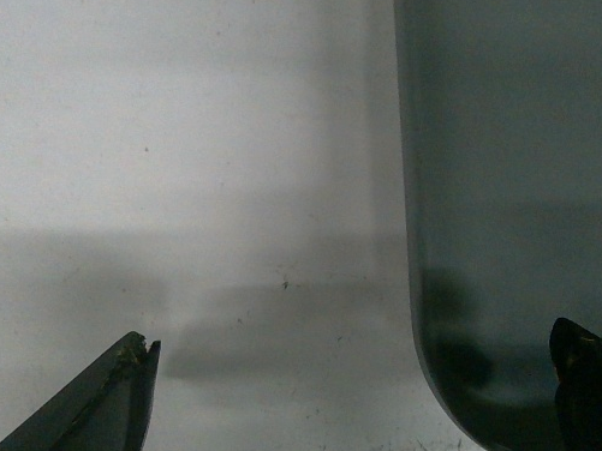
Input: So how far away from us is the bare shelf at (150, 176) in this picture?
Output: 4.7 in
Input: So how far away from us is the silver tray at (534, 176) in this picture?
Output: 4.7 in
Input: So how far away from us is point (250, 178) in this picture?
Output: 4.8 in
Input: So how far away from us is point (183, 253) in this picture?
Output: 4.5 in
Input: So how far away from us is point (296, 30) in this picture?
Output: 5.1 in
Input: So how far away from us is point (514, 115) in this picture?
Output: 4.8 in
